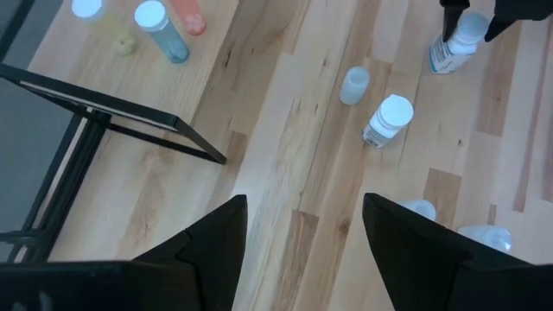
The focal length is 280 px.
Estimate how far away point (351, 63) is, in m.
0.445
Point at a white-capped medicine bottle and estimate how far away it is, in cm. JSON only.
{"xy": [392, 117], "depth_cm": 33.6}
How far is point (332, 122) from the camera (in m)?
0.426
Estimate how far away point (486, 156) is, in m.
0.402
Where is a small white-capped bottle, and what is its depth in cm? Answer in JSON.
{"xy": [450, 54], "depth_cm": 38.3}
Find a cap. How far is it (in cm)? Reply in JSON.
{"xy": [150, 13], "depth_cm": 23.8}
